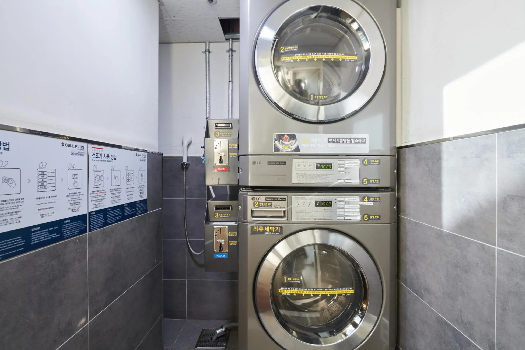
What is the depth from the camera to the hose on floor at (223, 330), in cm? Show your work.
Edge pixels: (211, 339), (238, 323)
Real span across the view: about 22.6 cm
Span in the image = sqrt((238 - 211)^2 + (339 - 323)^2) = 31 px
Focal length: about 230 px
Distance from the camera = focal length * real span / span in the image = 230 * 22.6 / 31 = 167.7 cm
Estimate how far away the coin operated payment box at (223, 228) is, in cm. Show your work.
Edge pixels: (221, 194), (221, 272)
Real span across the view: about 38.1 cm
Span in the image = 272 - 194 = 78 px
Distance from the camera = focal length * real span / span in the image = 230 * 38.1 / 78 = 112.3 cm
